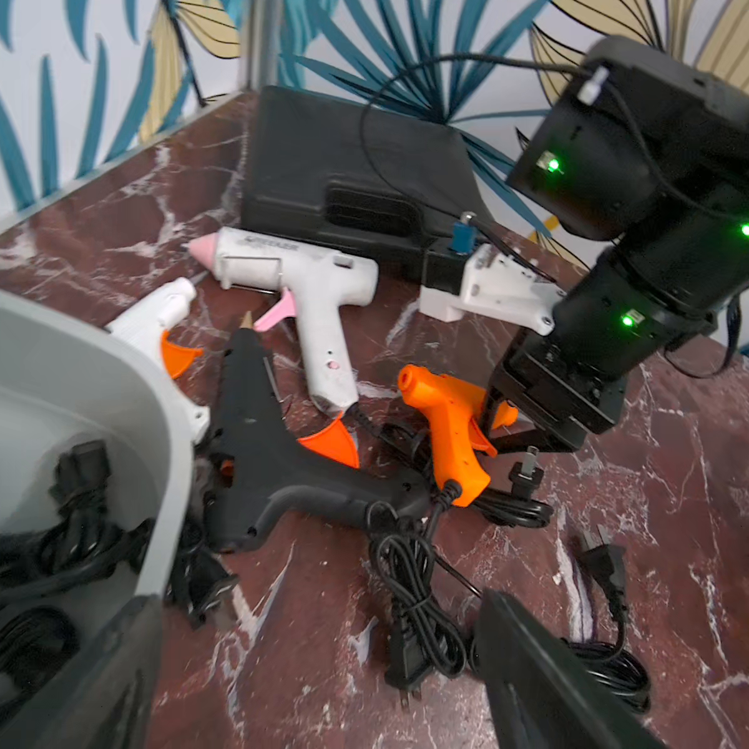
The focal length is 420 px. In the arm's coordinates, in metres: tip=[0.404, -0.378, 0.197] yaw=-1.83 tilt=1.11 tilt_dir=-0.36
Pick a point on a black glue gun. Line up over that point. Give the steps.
Black glue gun: at (260, 452)
Spot straight below the gripper: (258, 662)
Gap right in the image ≈ -0.009 m
Gap up in the image ≈ 0.102 m
Image right, in the arm's axes = (cos(yaw), sin(yaw)) = (cos(-1.83), sin(-1.83)) = (-0.256, -0.967)
Image up, in the arm's axes = (-sin(yaw), cos(yaw)) = (0.967, -0.256)
Move = gap right × image right + gap up × image up = -0.009 × (-0.256, -0.967) + 0.102 × (0.967, -0.256) = (0.101, -0.017) m
Target = tip + move = (0.404, -0.378) + (0.101, -0.017) = (0.505, -0.395) m
Distance to move = √(0.101² + (-0.017)²) = 0.102 m
Already lined up (within 0.02 m)? 0.102 ≥ 0.02, so no
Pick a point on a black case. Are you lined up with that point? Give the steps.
Black case: at (336, 163)
Spot straight below the gripper: (258, 662)
Gap right in the image ≈ 0.037 m
Gap up in the image ≈ 0.364 m
Image right, in the arm's axes = (cos(yaw), sin(yaw)) = (cos(-1.83), sin(-1.83)) = (-0.256, -0.967)
Image up, in the arm's axes = (-sin(yaw), cos(yaw)) = (0.967, -0.256)
Move = gap right × image right + gap up × image up = 0.037 × (-0.256, -0.967) + 0.364 × (0.967, -0.256) = (0.343, -0.129) m
Target = tip + move = (0.404, -0.378) + (0.343, -0.129) = (0.747, -0.507) m
Distance to move = √(0.343² + (-0.129)²) = 0.366 m
Lined up (within 0.02 m)? 0.366 ≥ 0.02, so no
